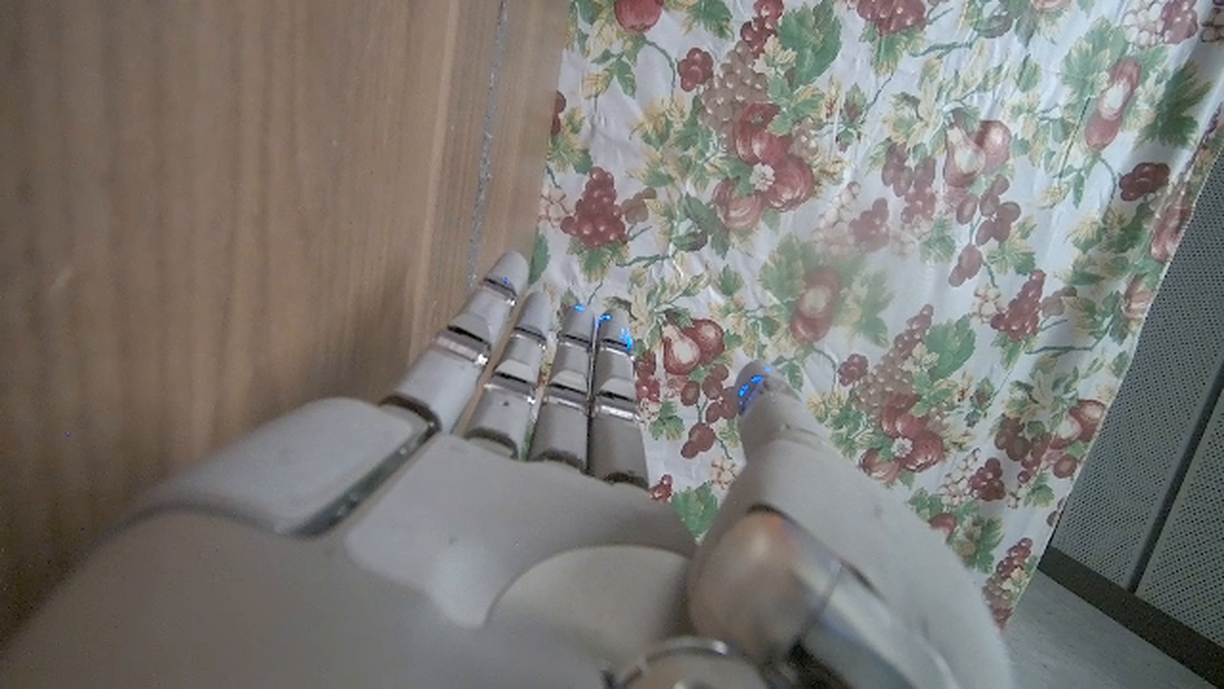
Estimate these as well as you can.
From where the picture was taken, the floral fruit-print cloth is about 559mm away.
